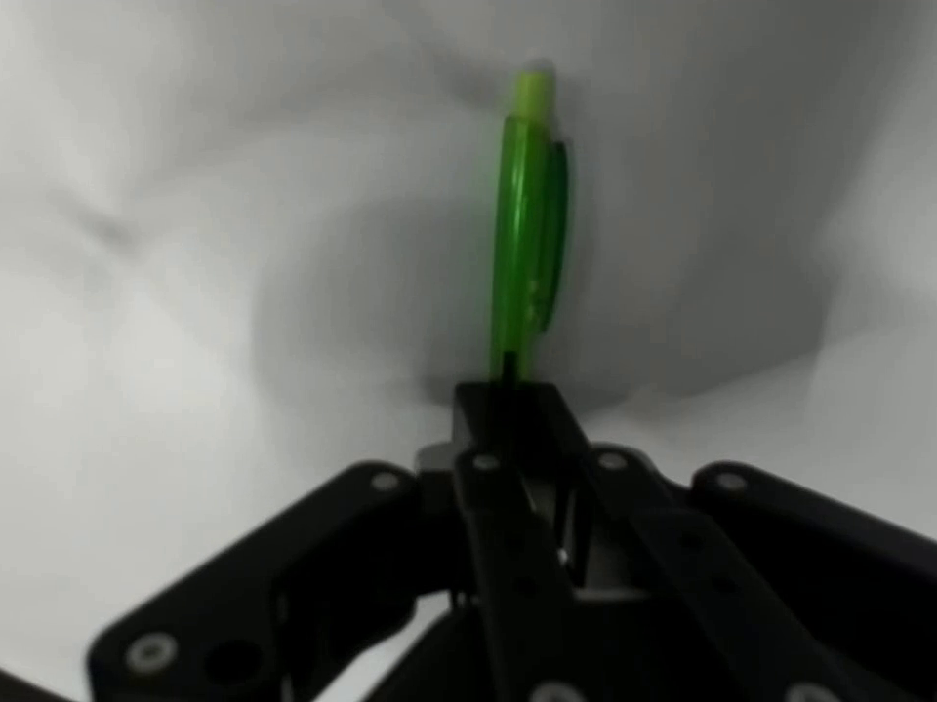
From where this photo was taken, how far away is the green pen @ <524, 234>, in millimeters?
Estimated at 156 millimeters.

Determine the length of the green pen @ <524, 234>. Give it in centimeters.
Somewhere around 6.8 centimeters.

